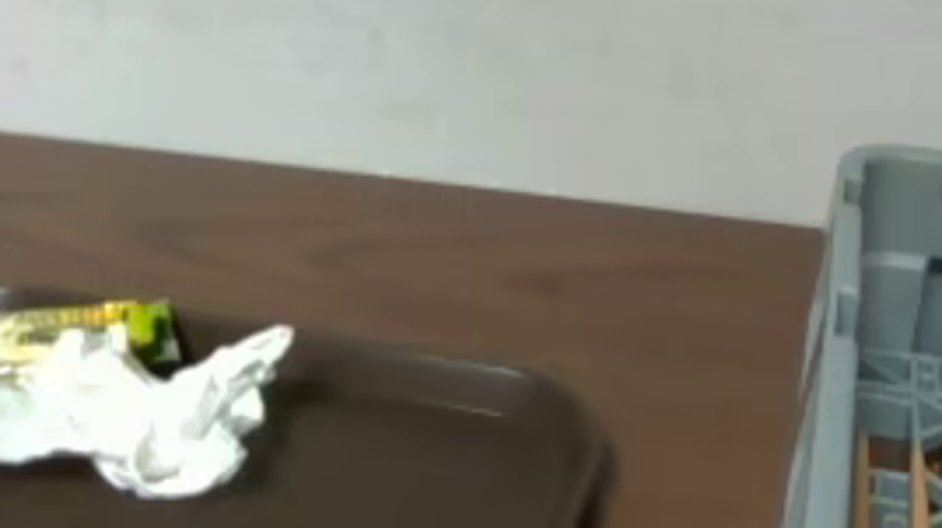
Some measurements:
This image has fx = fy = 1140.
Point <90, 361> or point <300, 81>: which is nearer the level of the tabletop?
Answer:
point <90, 361>
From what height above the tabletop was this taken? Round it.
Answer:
approximately 25 cm
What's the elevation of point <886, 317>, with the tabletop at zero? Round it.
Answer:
approximately 3 cm
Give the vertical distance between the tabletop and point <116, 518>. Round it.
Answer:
approximately 0 cm
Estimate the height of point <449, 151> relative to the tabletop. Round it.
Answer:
approximately 2 cm
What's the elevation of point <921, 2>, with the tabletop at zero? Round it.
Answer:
approximately 12 cm
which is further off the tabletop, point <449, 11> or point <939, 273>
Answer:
point <449, 11>
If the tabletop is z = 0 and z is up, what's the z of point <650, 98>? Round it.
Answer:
approximately 6 cm
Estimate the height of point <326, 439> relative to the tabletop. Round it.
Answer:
approximately 0 cm
